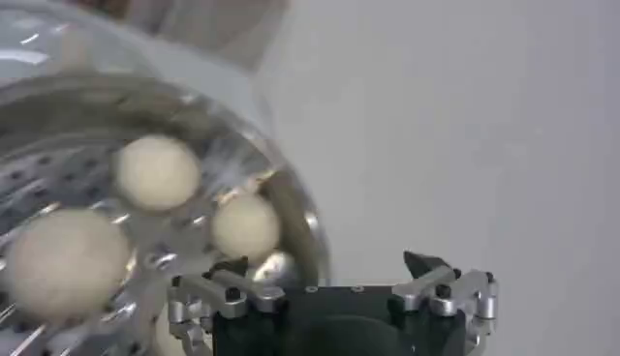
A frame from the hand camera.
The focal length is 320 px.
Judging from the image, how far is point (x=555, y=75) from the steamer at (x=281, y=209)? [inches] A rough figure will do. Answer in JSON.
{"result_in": 14}
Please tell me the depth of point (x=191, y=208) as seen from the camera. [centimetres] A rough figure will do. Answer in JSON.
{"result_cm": 34}
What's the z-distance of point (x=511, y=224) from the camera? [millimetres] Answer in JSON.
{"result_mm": 367}
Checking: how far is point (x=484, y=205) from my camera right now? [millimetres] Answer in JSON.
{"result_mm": 392}
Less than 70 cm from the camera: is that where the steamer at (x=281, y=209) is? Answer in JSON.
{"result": true}
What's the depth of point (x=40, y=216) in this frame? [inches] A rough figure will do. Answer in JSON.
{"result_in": 10}
